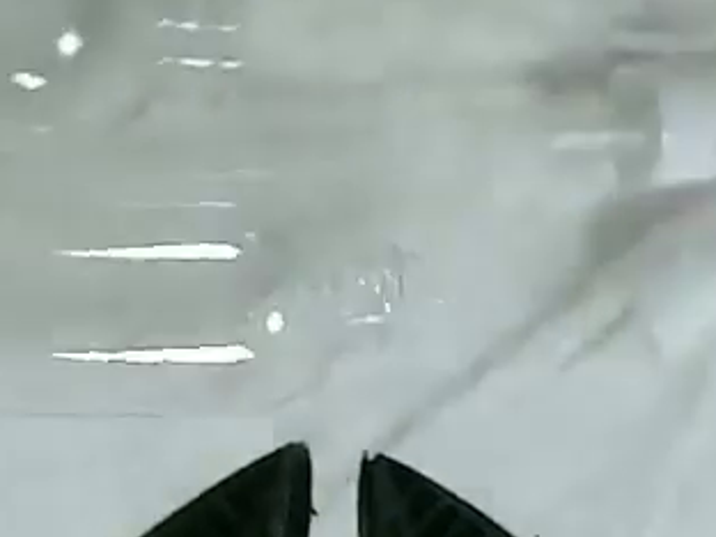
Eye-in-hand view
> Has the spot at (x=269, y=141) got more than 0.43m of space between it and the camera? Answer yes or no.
No.
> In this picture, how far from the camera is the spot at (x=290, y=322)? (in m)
0.208m.
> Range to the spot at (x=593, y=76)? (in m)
0.205m.
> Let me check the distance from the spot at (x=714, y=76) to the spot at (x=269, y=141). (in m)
0.089m.
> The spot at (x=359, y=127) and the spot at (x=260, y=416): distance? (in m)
0.062m.
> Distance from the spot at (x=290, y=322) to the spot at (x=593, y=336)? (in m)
0.064m.
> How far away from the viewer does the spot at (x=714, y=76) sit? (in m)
0.207m.
